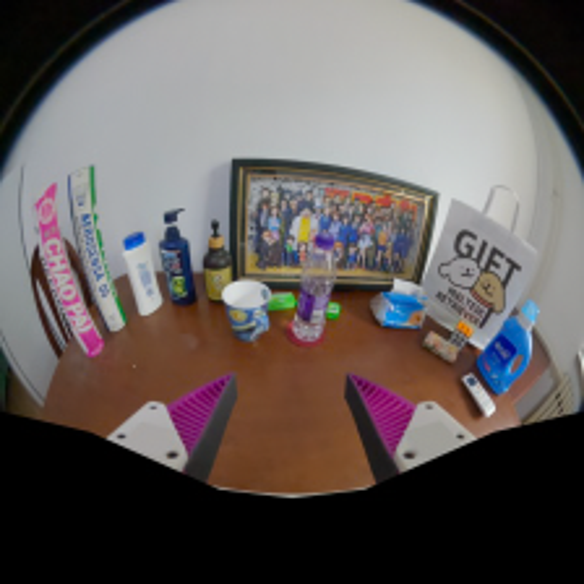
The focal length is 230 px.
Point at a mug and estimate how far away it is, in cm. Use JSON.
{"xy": [248, 308], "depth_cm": 39.4}
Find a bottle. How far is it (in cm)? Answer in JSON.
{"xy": [314, 295], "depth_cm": 40.7}
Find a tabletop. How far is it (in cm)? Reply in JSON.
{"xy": [288, 379], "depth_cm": 40.1}
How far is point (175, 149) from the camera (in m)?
0.462
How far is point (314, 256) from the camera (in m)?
0.369
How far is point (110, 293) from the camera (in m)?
0.383
